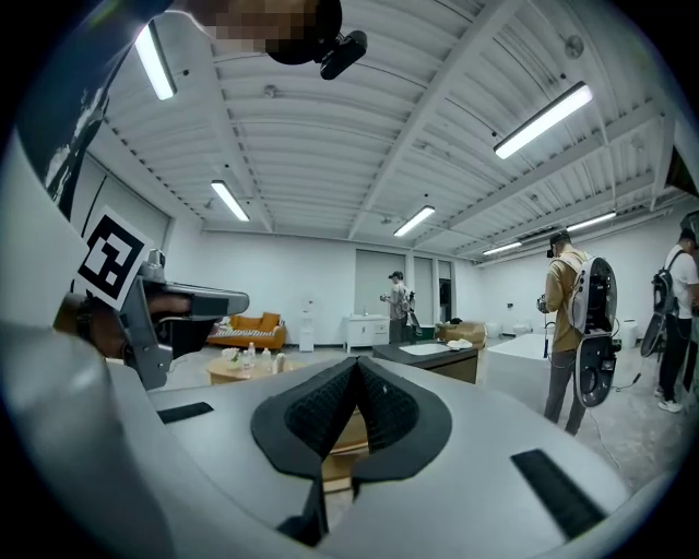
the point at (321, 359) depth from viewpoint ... 9.5 ft.
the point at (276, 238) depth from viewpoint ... 12.3 ft.
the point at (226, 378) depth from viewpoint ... 3.4 ft.
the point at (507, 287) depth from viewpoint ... 13.4 ft.
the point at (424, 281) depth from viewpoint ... 15.6 ft.
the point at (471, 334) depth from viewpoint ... 10.3 ft.
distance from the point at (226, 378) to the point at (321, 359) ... 6.7 ft.
